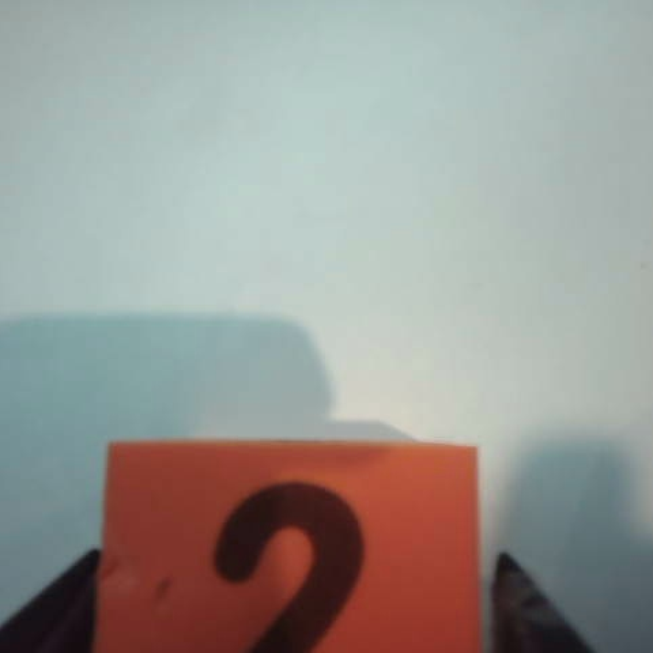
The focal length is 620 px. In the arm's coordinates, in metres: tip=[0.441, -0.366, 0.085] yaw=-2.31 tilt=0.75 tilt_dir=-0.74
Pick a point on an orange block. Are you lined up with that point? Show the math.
Orange block: at (248, 547)
Going straight down, the gripper lands at: (298, 575)
Gap right in the picture ≈ -0.005 m
Gap up in the picture ≈ 0.006 m
Picture right, in the arm's axes = (cos(yaw), sin(yaw)) = (cos(-2.31), sin(-2.31)) = (-0.674, -0.739)
Picture up, in the arm's axes = (-sin(yaw), cos(yaw)) = (0.739, -0.674)
Move = gap right × picture right + gap up × picture up = -0.005 × (-0.674, -0.739) + 0.006 × (0.739, -0.674) = (0.008, 0.000) m
Goal = tip + move = (0.441, -0.366) + (0.008, 0.000) = (0.449, -0.366) m
Distance to move = √(0.008² + 0.000²) = 0.008 m
Lined up (within 0.02 m)? 0.008 < 0.02, so yes
